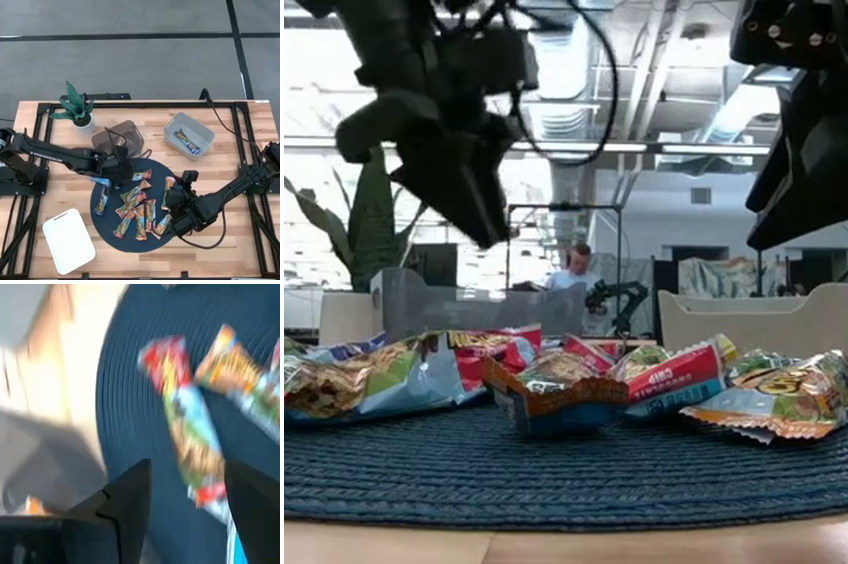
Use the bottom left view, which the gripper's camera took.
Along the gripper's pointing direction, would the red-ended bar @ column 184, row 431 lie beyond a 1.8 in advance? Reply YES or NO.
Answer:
YES.
